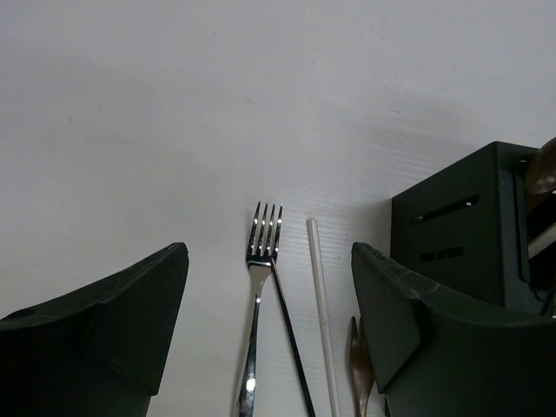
<question>Would the pale chopstick at pixel (321,295) remain out of reach after the fingertips travel 26 cm straight toward it?</question>
<answer>No.</answer>
<question>Do the gripper's fingertips sit more than 27 cm away from the black chopstick at pixel (291,340), measured in a straight line?</question>
<answer>No.</answer>
<question>Is the silver fork at pixel (264,230) too far for the gripper's fingertips, given they can travel 30 cm at most?</question>
<answer>No.</answer>
